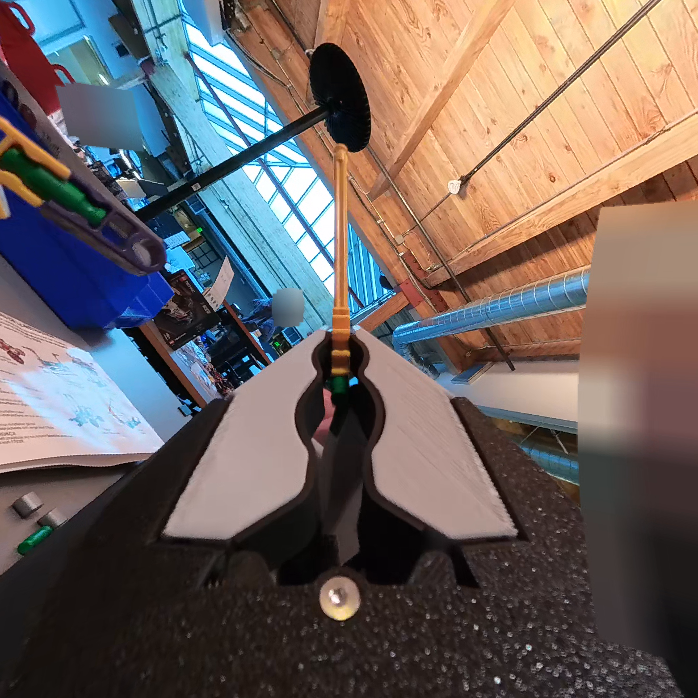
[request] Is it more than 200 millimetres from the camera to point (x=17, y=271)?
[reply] yes
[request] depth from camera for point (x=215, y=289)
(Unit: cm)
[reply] Roughly 221.4 centimetres from the viewpoint.
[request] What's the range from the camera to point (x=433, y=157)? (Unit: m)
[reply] Depth: 3.607 metres.
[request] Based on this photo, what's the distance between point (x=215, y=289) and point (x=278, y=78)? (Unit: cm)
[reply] It's about 340.9 centimetres.
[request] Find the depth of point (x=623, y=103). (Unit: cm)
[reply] That's 215.6 centimetres.
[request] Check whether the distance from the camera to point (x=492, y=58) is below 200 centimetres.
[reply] no
